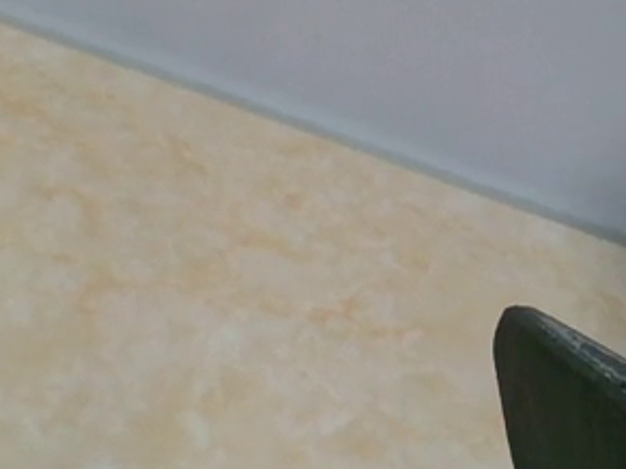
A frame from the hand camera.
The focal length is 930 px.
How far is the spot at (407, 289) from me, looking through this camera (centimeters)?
67.3 centimeters
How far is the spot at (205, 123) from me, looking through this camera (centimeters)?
72.6 centimeters
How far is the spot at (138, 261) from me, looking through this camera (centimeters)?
61.3 centimeters
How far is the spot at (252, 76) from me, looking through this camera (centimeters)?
76.2 centimeters
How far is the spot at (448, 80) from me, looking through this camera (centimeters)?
73.4 centimeters
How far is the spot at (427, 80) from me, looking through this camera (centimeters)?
73.7 centimeters
